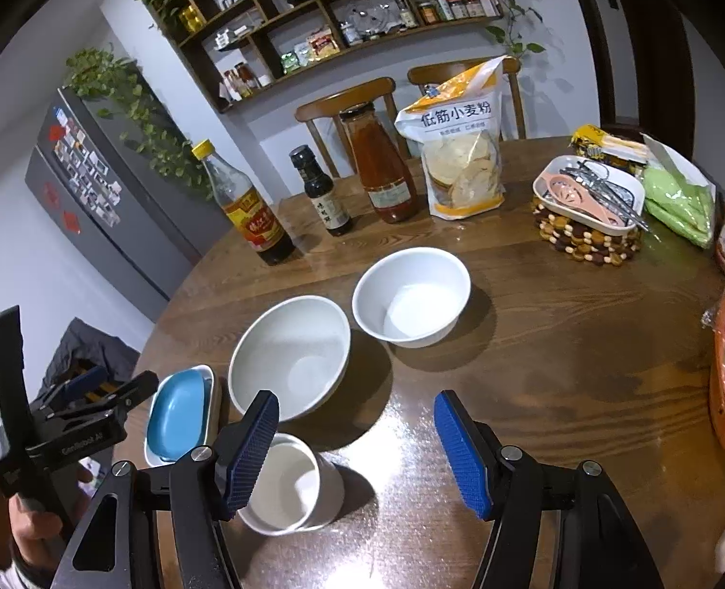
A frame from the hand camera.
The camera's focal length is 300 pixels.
which of the large white bowl located at (290, 357) and the small white cup-like bowl located at (288, 484) does the camera see from farther away
[a] the large white bowl
[b] the small white cup-like bowl
[a] the large white bowl
i need the depth for the medium white bowl located at (413, 297)
[a] 8.2 in
[b] 5.3 in
[c] 12.9 in
[c] 12.9 in
What's the 3D distance point (521, 172) to the medium white bowl located at (413, 297)?
[a] 6.7 in
[b] 12.5 in
[b] 12.5 in
Do you think the utensil tray located at (588, 201) or point (521, 172) is closer to the camera?
[a] point (521, 172)
[b] the utensil tray located at (588, 201)
[b] the utensil tray located at (588, 201)
